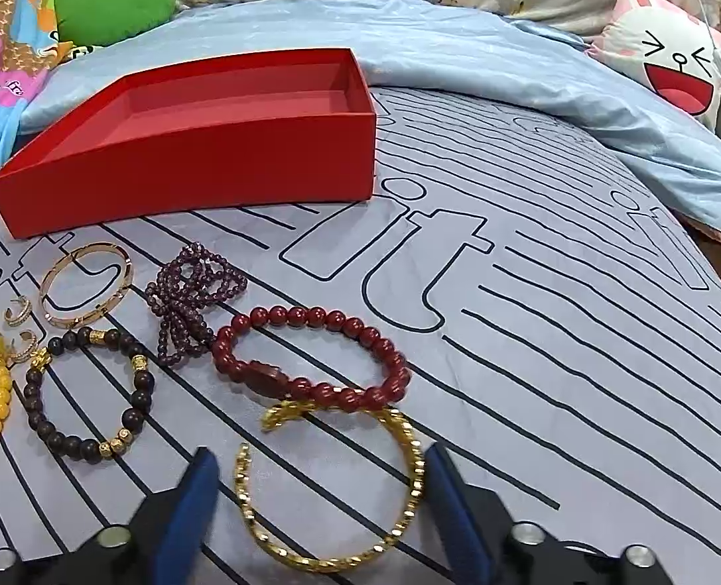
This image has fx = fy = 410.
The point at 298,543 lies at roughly 4 in from the camera.
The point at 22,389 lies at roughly 5 in from the camera.
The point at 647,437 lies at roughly 5 in from the camera.
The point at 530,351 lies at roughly 6 in from the camera.
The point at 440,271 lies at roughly 7 in from the camera.
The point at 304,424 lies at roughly 5 in from the camera.
